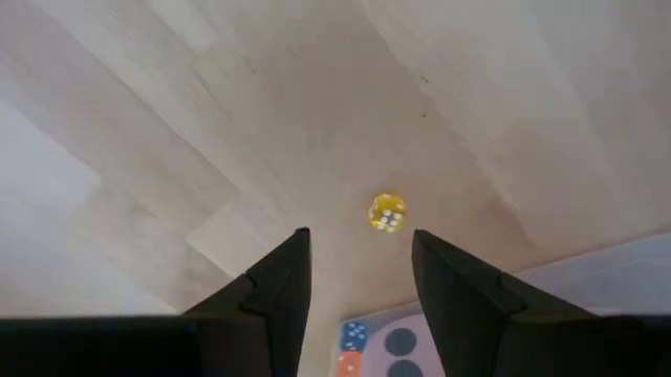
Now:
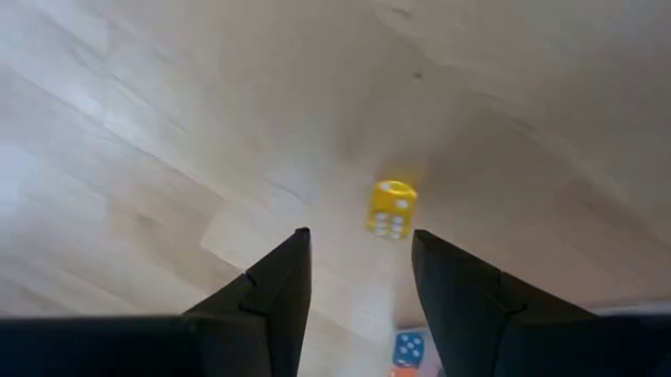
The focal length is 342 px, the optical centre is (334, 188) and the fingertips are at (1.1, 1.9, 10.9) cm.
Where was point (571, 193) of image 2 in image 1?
[492, 206]
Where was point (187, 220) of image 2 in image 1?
[189, 212]
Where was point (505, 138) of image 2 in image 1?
[463, 168]
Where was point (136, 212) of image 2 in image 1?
[135, 200]
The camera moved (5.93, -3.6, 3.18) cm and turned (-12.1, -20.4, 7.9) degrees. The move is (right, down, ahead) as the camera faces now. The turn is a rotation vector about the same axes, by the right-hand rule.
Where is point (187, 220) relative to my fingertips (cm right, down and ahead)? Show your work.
Match in image 1: (189, 212)
Lens distortion: small
Without the rotation = (189, 212) rotated by (12.1, 20.4, -7.9) degrees = (318, 150)
Disparity in x = 318 - 187 = 131 px
Pixels from centre = 318 - 334 = -16 px
Depth = (focal length * move right - pixels from centre * move ahead) / disparity = (342 * 5.93 - (-16) * 3.18) / 131 = (2028.06 - (-50.88)) / 131 = 2078.94 / 131 = 15.9 cm
Right of the camera = (x - centre x) * depth / focal length = (187 - 334) * 15.9 / 342 = -6.8 cm
Down from the camera = (y - centre y) * depth / focal length = (220 - 188) * 15.9 / 342 = 1.5 cm
Offset = (right, down, depth) - fingertips = (-6.8, 1.5, 15.9) - (1.1, 1.9, 10.9) = (-7.9, -0.4, 5.0) cm
Would the fingertips close on that exact spot? no
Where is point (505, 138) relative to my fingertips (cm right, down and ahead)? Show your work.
Match in image 1: (463, 168)
Lens distortion: small
Without the rotation = (463, 168) rotated by (12.1, 20.4, -7.9) degrees = (632, 45)
Disparity in x = 632 - 505 = 127 px
Pixels from centre = 632 - 334 = 298 px
Depth = (focal length * move right - pixels from centre * move ahead) / disparity = (342 * 5.93 - 298 * 3.18) / 127 = (2028.06 - 947.64) / 127 = 1080.42 / 127 = 8.5 cm
Right of the camera = (x - centre x) * depth / focal length = (505 - 334) * 8.5 / 342 = 4.2 cm
Down from the camera = (y - centre y) * depth / focal length = (138 - 188) * 8.5 / 342 = -1.2 cm
Offset = (right, down, depth) - fingertips = (4.2, -1.2, 8.5) - (1.1, 1.9, 10.9) = (3.1, -3.1, -2.4) cm
Would the fingertips close on that exact spot? no
